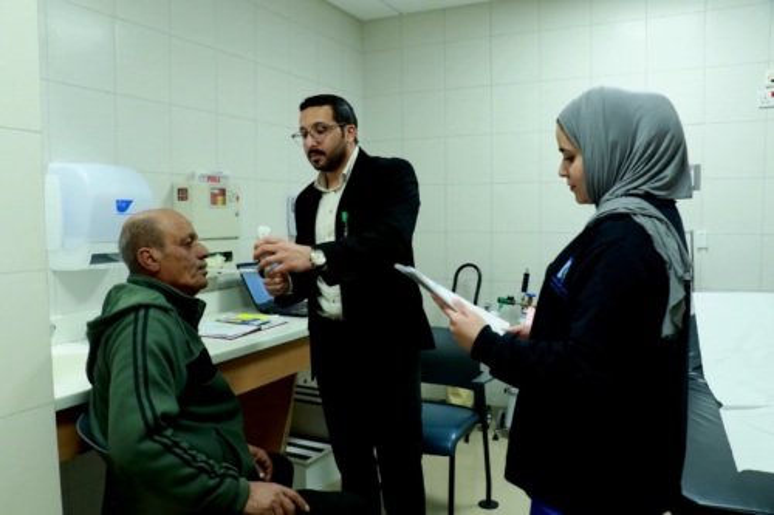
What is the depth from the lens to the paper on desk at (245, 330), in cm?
250.2
